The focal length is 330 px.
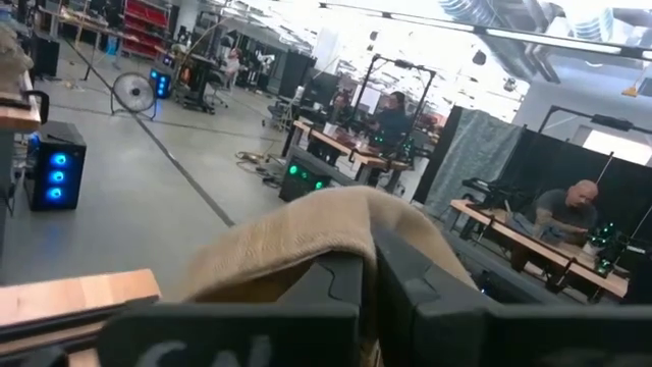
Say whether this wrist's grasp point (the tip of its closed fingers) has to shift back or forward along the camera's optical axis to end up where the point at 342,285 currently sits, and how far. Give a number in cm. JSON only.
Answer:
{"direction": "back", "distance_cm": 4.6}

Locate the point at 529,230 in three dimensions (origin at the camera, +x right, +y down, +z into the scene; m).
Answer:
(1.626, 0.401, 2.616)

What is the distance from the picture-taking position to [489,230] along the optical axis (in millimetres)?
2748

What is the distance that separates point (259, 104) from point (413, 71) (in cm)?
283.5

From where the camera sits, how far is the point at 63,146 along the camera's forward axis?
6.817ft

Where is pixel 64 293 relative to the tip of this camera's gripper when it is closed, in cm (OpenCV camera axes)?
(-50.8, 19.6, 51.5)

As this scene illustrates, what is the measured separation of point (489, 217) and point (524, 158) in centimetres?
119.3

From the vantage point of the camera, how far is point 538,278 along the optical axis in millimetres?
2483

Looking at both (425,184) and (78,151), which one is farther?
(425,184)

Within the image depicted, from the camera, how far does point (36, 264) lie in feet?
5.618

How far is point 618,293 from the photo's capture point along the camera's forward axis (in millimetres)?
2169

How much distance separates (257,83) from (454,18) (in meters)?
3.086

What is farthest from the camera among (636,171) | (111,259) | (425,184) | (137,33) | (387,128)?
(137,33)

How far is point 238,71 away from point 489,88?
3.811 metres

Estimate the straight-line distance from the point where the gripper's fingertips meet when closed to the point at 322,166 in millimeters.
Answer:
3389

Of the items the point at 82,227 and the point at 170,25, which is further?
the point at 170,25

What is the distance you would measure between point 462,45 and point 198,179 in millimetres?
3615

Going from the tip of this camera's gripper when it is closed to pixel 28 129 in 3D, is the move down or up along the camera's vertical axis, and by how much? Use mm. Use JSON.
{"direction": "up", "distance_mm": 215}

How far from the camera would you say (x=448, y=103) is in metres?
4.275

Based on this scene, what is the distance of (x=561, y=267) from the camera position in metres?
2.369

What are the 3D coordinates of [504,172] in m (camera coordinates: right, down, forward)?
(1.905, -0.083, 3.491)

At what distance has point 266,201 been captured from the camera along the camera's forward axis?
3.433 metres

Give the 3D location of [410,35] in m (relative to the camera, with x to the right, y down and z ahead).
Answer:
(1.167, -2.005, 4.539)

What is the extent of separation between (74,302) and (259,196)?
2.869 meters

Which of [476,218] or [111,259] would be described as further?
[476,218]

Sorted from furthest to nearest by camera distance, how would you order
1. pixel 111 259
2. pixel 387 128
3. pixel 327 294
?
pixel 387 128, pixel 111 259, pixel 327 294

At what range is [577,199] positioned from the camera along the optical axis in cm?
275.9
